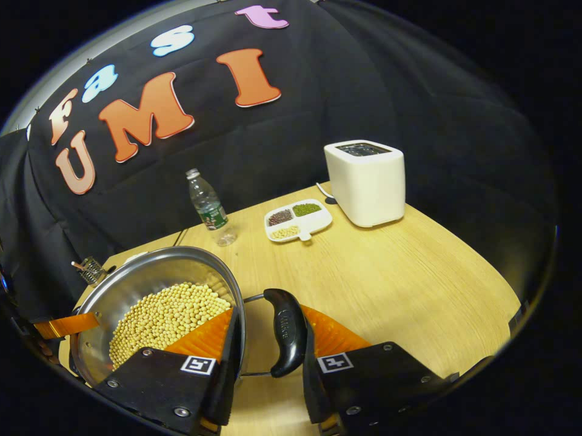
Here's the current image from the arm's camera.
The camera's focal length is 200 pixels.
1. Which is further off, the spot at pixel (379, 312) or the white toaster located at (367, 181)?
The white toaster located at (367, 181).
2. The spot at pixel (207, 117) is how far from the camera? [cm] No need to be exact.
Approximately 53 cm.
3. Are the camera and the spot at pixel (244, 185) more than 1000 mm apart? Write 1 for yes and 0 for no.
0
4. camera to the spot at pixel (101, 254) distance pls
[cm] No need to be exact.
Approximately 64 cm.
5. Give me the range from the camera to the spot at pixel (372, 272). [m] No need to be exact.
Approximately 0.29 m.
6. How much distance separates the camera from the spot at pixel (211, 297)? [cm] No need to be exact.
Approximately 19 cm.
